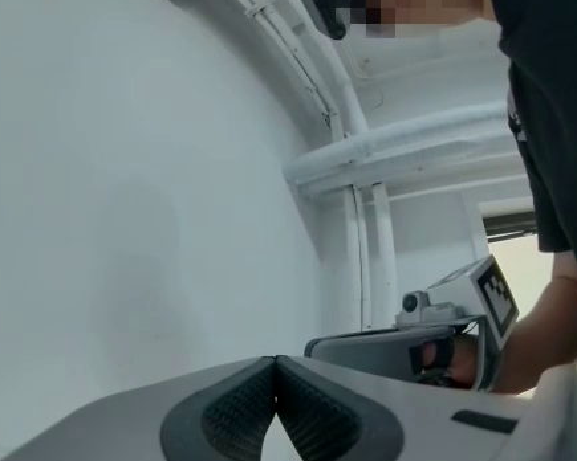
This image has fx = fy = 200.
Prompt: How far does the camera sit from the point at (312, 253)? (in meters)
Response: Roughly 1.428 m.

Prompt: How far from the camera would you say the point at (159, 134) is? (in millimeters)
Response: That's 618 mm.

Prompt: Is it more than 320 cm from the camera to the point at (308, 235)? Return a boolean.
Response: false

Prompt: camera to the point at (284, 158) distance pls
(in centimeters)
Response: Depth: 136.9 cm.

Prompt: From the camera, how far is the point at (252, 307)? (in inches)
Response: Roughly 32.2 in from the viewpoint.

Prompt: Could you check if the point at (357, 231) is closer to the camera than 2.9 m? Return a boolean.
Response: true

